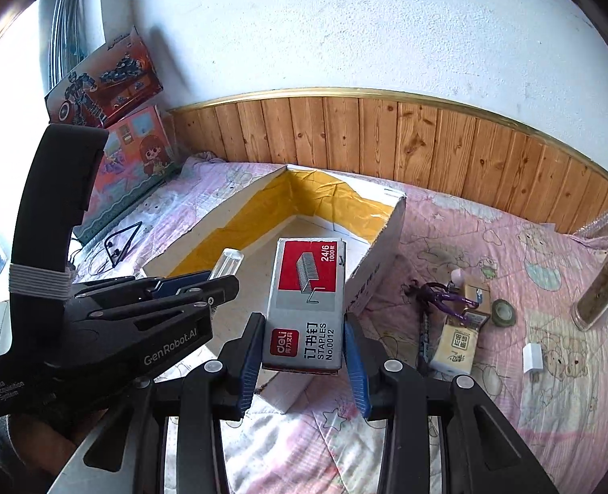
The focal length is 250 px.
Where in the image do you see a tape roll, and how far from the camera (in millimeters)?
(503, 312), 278 millimeters

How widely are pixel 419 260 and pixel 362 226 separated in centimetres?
11.3

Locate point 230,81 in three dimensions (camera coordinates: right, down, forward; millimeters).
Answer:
(-211, -484, 579)

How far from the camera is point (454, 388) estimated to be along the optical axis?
0.060m

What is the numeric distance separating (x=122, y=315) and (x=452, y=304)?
348 millimetres

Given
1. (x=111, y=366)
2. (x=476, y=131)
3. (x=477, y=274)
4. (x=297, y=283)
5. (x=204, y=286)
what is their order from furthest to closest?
(x=476, y=131), (x=477, y=274), (x=204, y=286), (x=297, y=283), (x=111, y=366)

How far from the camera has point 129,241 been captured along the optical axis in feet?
1.655

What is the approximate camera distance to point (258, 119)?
2.080ft

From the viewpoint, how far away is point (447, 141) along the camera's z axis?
452mm

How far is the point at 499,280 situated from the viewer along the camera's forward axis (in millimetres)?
328

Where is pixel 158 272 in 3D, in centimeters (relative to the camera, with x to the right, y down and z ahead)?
(-19.3, 3.2, 28.6)

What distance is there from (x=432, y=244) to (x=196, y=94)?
808 mm

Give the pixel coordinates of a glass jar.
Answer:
(601, 292)

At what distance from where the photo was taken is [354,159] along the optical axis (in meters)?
0.597

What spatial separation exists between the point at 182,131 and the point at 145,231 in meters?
0.462

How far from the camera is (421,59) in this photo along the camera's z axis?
14.21 inches

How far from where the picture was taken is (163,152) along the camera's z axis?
2.518 ft

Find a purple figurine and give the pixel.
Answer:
(442, 300)

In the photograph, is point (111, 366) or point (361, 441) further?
point (361, 441)

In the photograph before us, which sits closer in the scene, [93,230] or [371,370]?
[371,370]

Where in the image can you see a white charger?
(533, 361)
